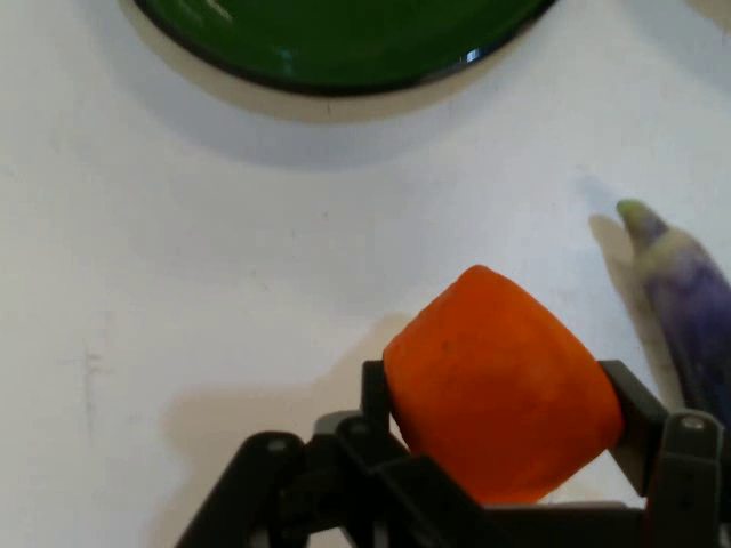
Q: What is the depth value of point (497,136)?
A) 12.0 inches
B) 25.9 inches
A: A
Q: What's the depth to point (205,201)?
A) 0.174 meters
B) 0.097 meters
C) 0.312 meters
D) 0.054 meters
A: C
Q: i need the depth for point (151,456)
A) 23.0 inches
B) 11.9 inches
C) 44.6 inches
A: B
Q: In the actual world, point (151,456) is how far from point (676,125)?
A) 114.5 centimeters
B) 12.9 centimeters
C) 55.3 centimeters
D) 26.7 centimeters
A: D
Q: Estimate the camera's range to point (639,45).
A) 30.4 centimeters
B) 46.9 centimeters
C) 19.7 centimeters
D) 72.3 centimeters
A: A
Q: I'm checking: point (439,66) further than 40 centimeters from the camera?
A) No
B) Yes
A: A
